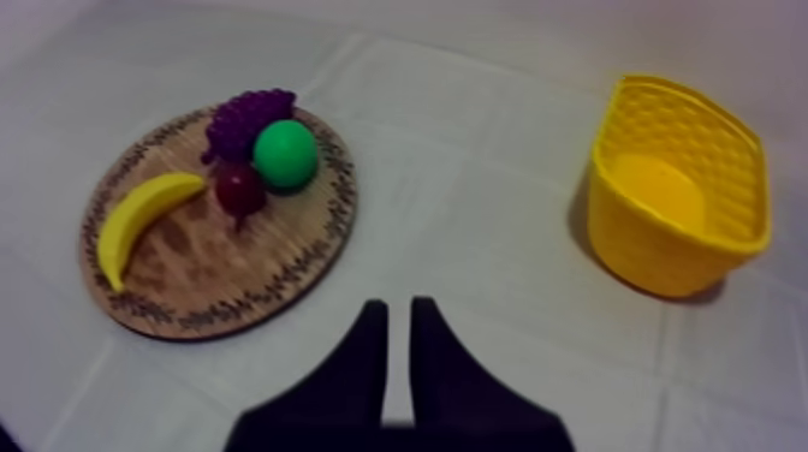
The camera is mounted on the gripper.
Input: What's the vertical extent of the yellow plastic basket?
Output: It stands 10 cm high.
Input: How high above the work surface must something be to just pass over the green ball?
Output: It reaches 6 cm.
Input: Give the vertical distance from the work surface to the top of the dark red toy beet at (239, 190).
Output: It reaches 4 cm.
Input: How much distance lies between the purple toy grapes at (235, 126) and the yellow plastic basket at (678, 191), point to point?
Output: Close to 49 cm.
